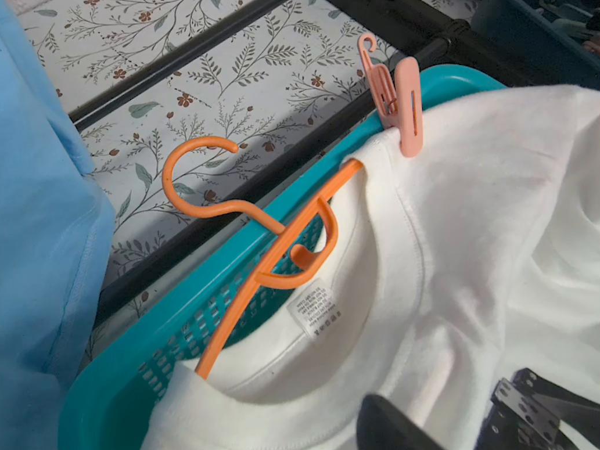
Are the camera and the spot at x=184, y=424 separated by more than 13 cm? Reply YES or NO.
YES
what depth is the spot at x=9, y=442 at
18.1 cm
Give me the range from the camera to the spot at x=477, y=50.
43.3 cm
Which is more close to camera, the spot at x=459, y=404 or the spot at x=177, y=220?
The spot at x=459, y=404
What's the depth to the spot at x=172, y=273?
30.4 cm
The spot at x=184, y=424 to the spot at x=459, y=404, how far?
12.2 cm
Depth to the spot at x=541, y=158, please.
27.6 cm
